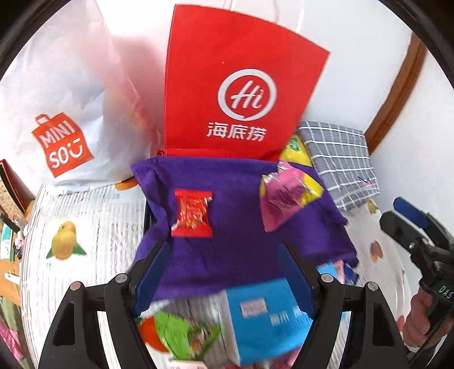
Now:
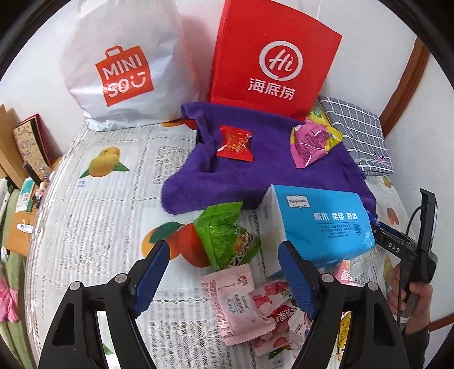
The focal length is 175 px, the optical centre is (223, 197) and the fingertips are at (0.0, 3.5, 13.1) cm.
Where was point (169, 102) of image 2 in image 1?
[115, 166]
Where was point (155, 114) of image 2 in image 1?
[104, 179]
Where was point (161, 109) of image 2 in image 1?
[110, 174]
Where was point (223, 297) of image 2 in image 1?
out of view
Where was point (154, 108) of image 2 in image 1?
[101, 175]
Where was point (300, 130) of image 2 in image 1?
[270, 184]
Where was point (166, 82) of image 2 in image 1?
[105, 149]
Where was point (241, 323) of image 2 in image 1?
out of view
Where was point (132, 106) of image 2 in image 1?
[77, 176]
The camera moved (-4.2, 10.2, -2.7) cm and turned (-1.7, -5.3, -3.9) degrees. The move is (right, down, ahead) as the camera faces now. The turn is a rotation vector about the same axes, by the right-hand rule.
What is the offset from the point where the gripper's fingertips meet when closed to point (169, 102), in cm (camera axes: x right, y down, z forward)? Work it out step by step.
Match in image 1: (115, 166)
Lens distortion: too large to triangulate
Depth ≈ 26.3 cm
Right of the camera ≈ -9.5 cm
Down from the camera ≈ -16.5 cm
Offset = (right, down, depth) − fingertips = (-9.5, -16.5, 26.3) − (0.0, 3.5, 13.1) = (-9.5, -20.0, 13.2) cm
Is that point where the fingertips would close? no
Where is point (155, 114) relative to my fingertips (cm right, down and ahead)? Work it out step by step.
Match in image 1: (104, 179)
Lens distortion: too large to triangulate
Depth ≈ 27.6 cm
Right of the camera ≈ -12.5 cm
Down from the camera ≈ -15.1 cm
Offset = (right, down, depth) − fingertips = (-12.5, -15.1, 27.6) − (0.0, 3.5, 13.1) = (-12.5, -18.6, 14.5) cm
Is that point where the fingertips would close? no
